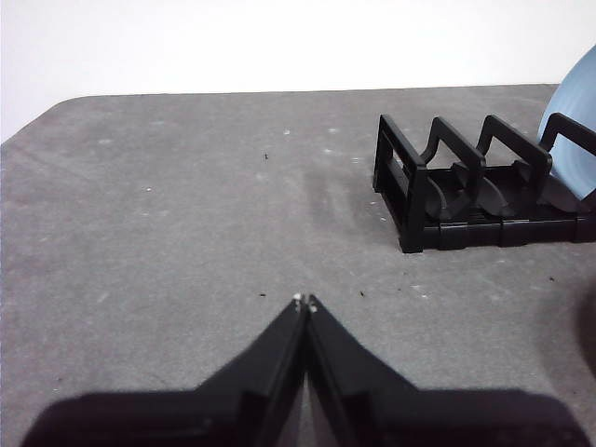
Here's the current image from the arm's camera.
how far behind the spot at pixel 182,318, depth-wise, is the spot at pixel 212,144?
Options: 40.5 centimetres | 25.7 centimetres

25.7 centimetres

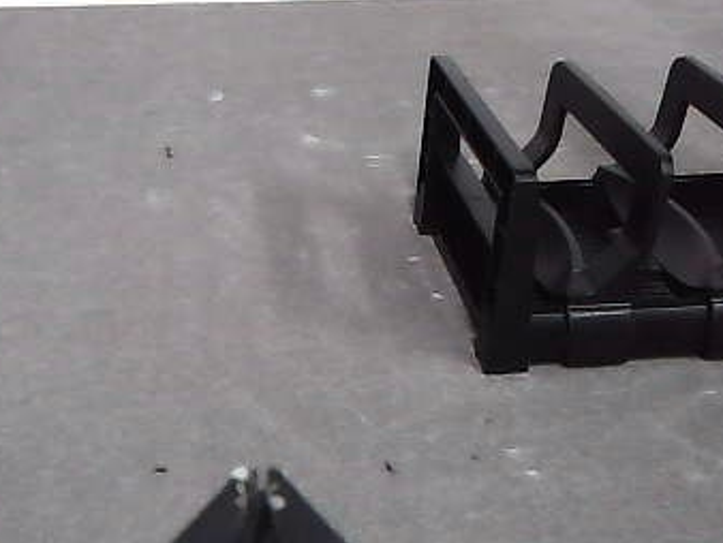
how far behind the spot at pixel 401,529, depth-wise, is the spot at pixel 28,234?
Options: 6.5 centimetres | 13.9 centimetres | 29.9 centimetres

13.9 centimetres

